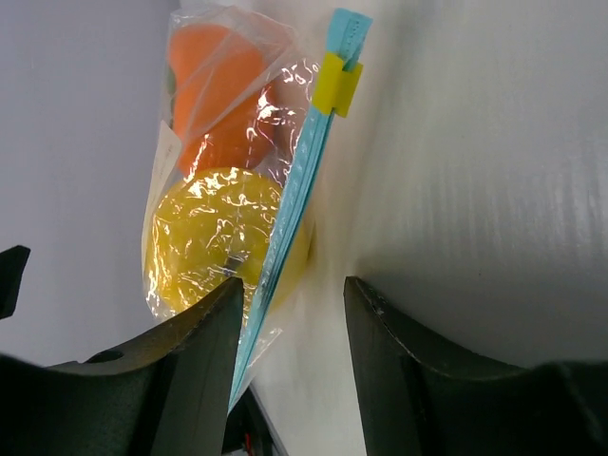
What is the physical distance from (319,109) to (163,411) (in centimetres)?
8.2

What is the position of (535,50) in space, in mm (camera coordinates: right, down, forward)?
(44, -34, 70)

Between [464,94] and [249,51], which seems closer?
[464,94]

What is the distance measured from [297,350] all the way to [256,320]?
4.06 inches

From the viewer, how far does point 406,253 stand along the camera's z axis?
0.383 feet

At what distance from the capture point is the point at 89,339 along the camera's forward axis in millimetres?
669

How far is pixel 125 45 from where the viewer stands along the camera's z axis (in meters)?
0.659

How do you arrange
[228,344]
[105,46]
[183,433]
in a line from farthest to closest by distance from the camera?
[105,46] > [228,344] > [183,433]

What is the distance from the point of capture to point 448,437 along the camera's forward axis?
0.057 m

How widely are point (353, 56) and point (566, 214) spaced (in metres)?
0.063

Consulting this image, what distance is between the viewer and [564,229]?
6.9 centimetres

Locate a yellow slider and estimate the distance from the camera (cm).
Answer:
[337,84], 9.9 cm

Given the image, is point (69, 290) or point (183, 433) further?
point (69, 290)

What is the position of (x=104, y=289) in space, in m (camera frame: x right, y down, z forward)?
(-0.364, 0.106, 0.673)

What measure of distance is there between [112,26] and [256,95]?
0.657 m

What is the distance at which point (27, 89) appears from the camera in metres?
0.611

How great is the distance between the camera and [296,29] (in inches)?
6.86

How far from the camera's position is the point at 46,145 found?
626 millimetres
